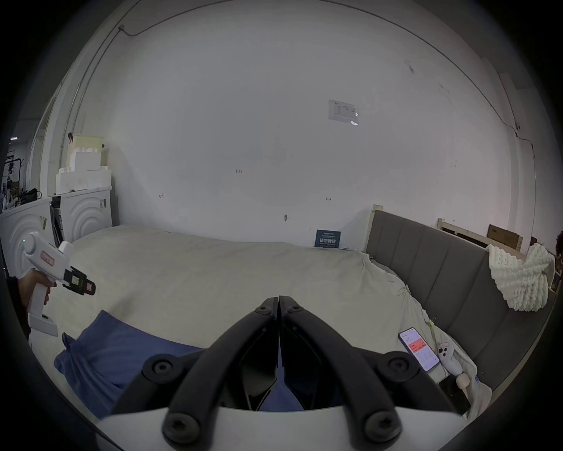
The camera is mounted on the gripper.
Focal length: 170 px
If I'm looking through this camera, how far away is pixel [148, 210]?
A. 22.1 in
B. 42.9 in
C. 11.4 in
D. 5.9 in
B.
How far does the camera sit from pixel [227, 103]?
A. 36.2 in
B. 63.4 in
A.
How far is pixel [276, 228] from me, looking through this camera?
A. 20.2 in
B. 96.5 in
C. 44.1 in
C.
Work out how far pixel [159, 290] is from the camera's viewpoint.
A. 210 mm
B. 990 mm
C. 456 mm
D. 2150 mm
C.
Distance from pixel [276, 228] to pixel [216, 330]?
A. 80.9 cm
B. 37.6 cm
A.
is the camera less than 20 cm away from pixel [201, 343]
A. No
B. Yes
A.
